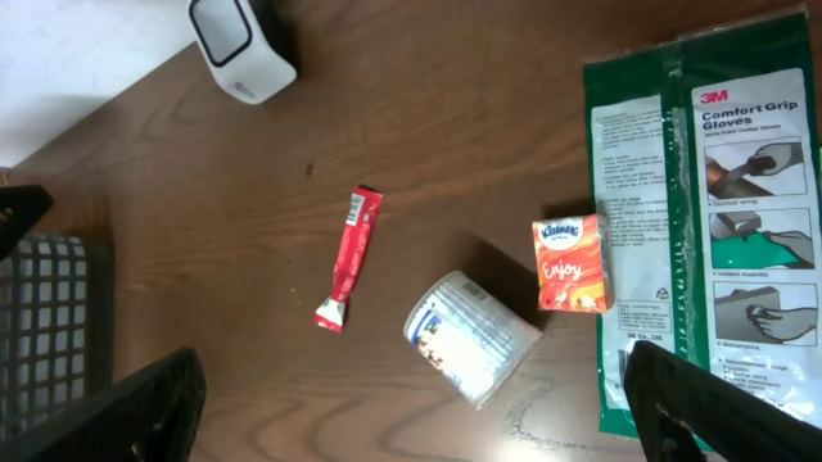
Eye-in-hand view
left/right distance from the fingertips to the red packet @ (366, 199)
left by 4.5 centimeters
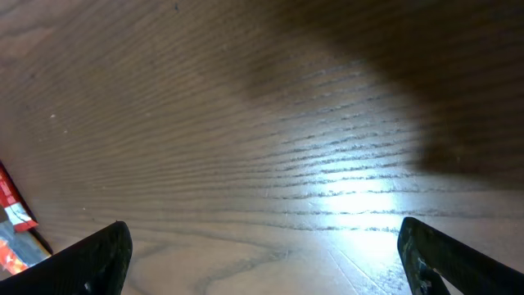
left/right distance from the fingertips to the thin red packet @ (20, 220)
left by 28.9 centimeters
